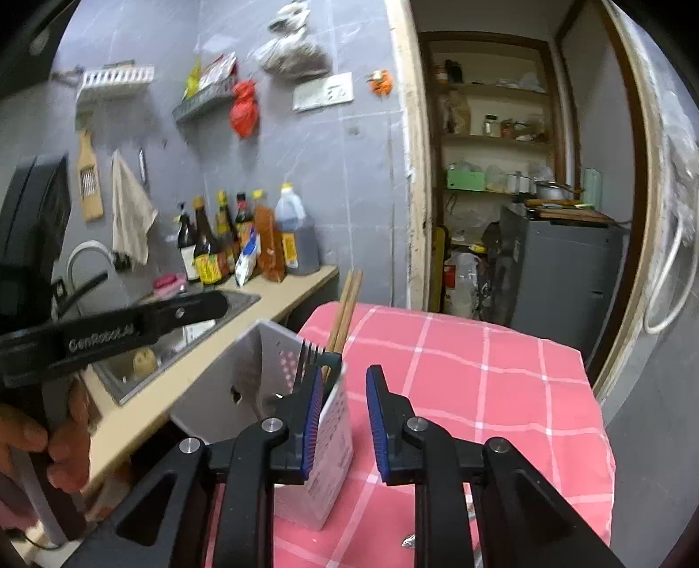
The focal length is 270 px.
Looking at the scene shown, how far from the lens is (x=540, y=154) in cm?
133.5

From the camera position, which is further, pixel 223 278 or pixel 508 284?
pixel 508 284

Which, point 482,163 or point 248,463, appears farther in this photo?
point 482,163

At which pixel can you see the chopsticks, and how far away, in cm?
(344,309), 19.5 cm

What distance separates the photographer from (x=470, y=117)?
57.16 inches

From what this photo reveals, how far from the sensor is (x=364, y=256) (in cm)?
72.6

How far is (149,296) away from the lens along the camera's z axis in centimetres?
69.1

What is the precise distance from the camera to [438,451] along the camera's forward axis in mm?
62

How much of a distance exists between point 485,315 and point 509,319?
1.819 ft

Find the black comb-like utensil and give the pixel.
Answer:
[310, 359]

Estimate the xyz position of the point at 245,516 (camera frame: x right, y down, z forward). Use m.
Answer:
(-0.022, 0.049, 0.038)

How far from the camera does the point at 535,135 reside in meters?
1.27

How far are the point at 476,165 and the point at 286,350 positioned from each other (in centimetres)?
177.1

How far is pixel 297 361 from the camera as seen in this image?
21.4 cm

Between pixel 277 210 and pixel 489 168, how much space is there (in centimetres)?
153.7

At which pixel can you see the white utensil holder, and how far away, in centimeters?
(330,453), 17.1 centimeters

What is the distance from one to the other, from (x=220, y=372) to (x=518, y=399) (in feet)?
1.14

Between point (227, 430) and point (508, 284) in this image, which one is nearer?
point (227, 430)

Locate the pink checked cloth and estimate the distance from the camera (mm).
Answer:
(480, 394), 305 mm

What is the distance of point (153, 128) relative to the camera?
0.60m

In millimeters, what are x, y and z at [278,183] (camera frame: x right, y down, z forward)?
(-206, -298, 738)
